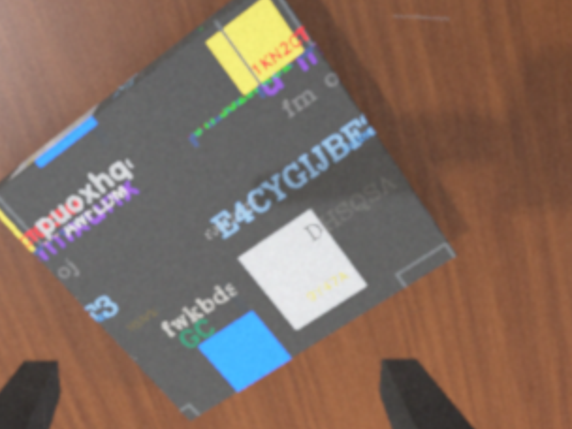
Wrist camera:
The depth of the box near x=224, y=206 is 255 millimeters.
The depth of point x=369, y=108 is 272 millimeters.
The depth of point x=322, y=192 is 257 millimeters.
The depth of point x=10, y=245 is 274 millimeters.
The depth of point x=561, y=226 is 301 millimeters.
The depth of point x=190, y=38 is 233 millimeters.
